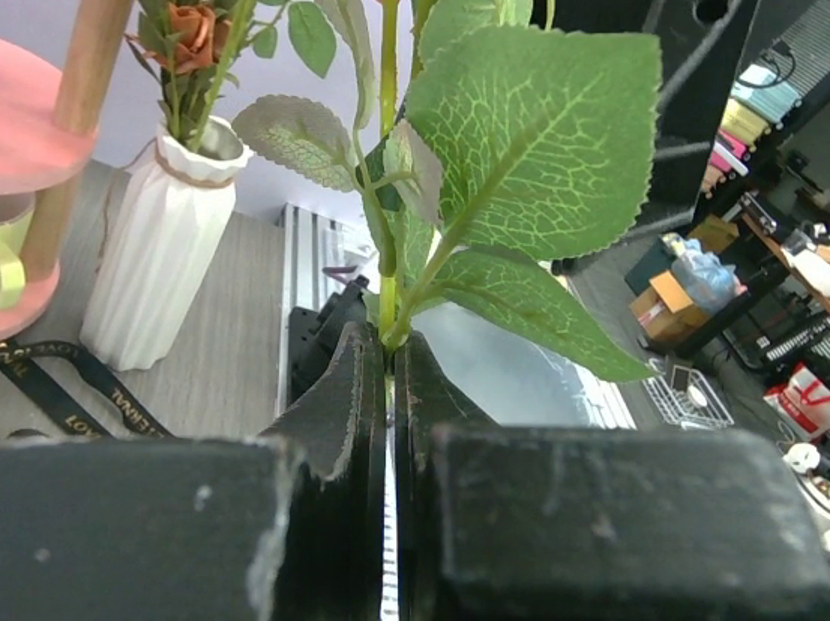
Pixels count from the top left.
Q: Would shoving the vase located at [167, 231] rightward bring it closer to the middle of the picture? Answer in JSON.
A: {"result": "yes"}
Q: Which image half, left or right, should the arm drop a lid in so it shares a side with the vase? Answer in JSON.
A: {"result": "left"}
